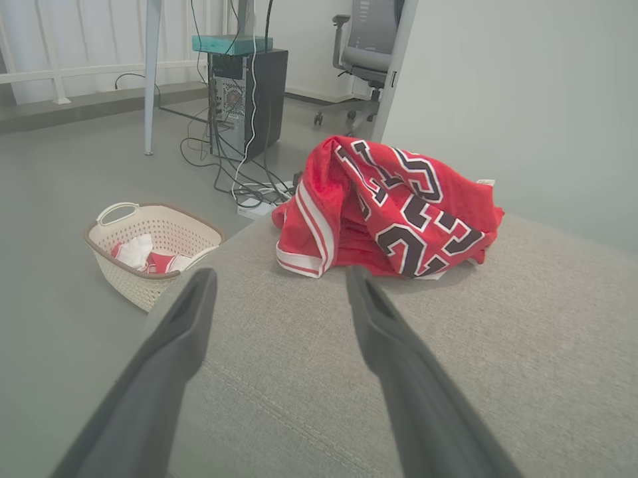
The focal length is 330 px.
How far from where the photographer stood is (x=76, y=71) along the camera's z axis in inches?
76.29

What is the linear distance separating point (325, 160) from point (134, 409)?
0.802ft

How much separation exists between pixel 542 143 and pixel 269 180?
1.03 meters

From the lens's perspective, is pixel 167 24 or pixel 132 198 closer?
pixel 132 198

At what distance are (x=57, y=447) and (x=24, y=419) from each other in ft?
0.31

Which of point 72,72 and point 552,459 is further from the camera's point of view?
point 72,72

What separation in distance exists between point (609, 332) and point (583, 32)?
2.045 ft

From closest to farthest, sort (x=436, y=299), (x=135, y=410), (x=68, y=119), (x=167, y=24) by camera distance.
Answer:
(x=135, y=410) < (x=436, y=299) < (x=68, y=119) < (x=167, y=24)

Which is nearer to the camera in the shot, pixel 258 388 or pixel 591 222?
pixel 258 388

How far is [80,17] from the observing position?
186.5 cm

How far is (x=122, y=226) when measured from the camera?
79.9cm

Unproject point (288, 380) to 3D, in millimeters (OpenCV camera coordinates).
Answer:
(-24, 111, 249)

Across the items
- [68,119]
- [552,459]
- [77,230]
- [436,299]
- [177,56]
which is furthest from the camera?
[177,56]

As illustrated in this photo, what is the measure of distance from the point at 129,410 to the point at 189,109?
2716mm

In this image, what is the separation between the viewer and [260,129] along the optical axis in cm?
170.1

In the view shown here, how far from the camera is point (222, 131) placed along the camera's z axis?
5.117 feet

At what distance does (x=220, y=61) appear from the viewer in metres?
1.40

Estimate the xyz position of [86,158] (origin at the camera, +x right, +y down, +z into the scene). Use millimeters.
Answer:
(-1105, -387, 1449)

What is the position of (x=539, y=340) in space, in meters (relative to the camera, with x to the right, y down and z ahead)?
(0.192, 0.089, 0.294)

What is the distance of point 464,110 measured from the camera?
2.609 ft

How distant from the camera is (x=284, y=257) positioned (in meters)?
0.32

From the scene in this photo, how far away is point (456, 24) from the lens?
73.3cm

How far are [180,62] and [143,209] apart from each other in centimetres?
230.4
